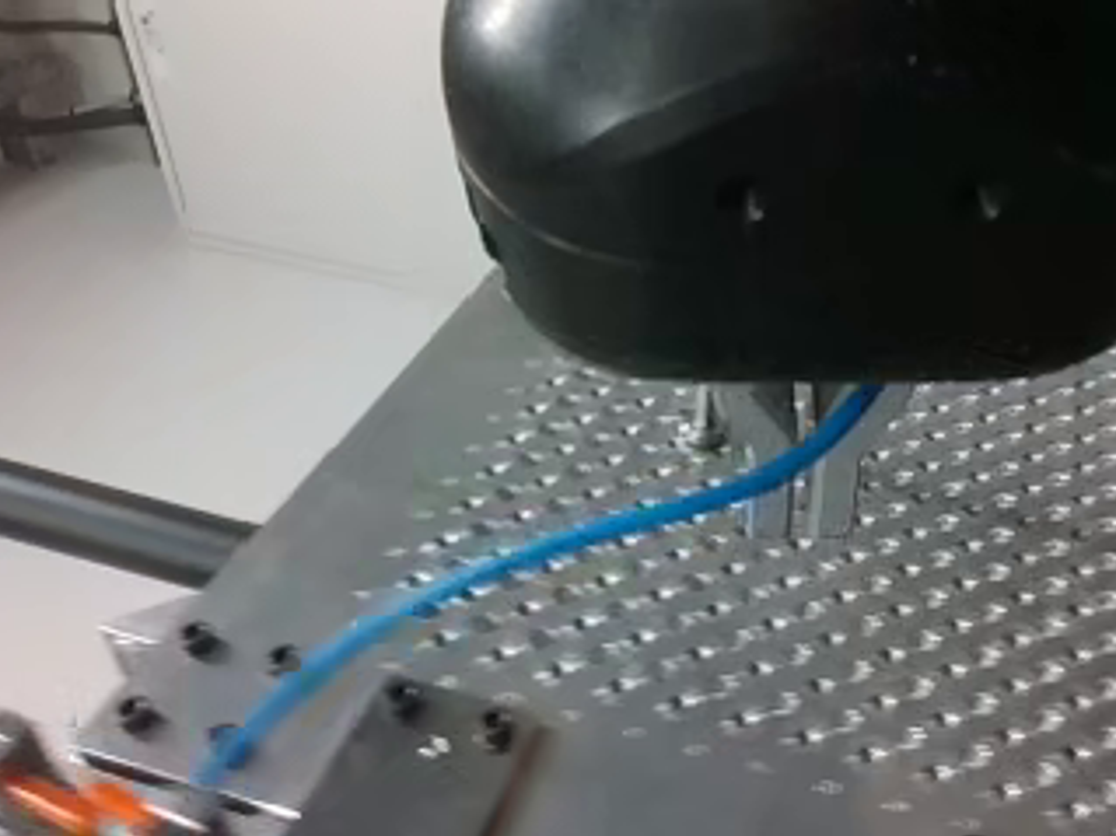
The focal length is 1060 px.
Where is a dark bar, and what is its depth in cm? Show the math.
Position in the image: (138, 533)
Endpoints: (91, 562), (111, 487)
Span in the image = sqrt((111 - 91)^2 + (562 - 487)^2) = 78 px
Actual span ≈ 3.0 cm
Distance = focal length * actual span / span in the image = 1060 * 3.0 / 78 = 40.8 cm
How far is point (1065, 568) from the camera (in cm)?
38.6
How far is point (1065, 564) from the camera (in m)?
0.387
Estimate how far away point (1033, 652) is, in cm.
35.5
